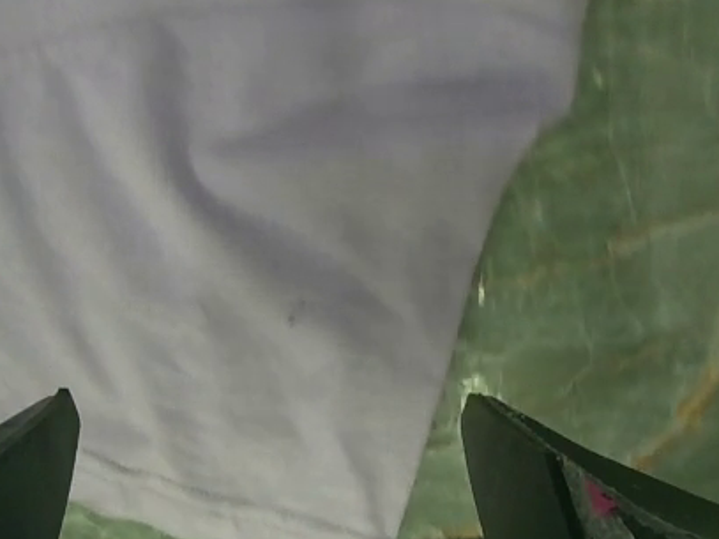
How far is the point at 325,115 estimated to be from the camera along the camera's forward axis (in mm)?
190

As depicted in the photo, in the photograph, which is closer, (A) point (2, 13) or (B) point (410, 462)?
(A) point (2, 13)

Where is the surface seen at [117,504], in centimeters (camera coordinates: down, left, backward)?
(7.6, 7.8, -21.2)

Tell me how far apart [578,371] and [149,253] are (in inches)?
5.06

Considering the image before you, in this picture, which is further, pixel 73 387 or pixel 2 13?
pixel 73 387

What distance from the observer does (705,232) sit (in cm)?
19.8

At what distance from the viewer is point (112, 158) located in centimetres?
19.1

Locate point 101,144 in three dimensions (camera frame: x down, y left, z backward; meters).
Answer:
(-0.035, 0.073, -0.190)

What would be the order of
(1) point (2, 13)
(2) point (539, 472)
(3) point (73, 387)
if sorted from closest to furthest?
(2) point (539, 472), (1) point (2, 13), (3) point (73, 387)

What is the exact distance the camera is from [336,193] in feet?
0.638

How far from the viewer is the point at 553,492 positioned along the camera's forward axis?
0.341 ft

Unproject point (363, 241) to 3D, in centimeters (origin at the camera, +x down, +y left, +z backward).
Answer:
(-0.8, -0.1, -19.7)

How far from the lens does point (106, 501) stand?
8.32 inches

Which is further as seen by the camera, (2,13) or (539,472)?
(2,13)

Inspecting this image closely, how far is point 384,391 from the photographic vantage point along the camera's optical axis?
0.673 ft

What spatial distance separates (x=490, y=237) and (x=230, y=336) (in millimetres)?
79

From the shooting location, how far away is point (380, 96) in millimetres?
189

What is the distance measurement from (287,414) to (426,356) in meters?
0.045

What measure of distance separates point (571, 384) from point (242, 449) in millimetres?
99

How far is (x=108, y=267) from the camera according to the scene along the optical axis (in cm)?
19.7

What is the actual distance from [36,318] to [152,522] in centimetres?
7.5

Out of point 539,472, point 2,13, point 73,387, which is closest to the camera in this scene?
point 539,472

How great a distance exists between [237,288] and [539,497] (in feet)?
0.373
